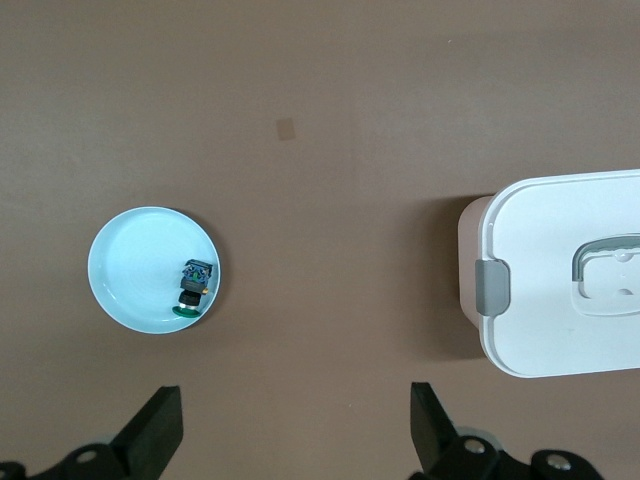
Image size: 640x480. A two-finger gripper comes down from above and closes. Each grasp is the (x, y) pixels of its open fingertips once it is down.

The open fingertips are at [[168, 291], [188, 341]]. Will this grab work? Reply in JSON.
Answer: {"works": true}

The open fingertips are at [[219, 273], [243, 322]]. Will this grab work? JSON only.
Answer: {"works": false, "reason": "finger_hits_object"}

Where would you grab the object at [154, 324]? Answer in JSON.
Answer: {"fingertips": [[177, 271], [217, 307]]}

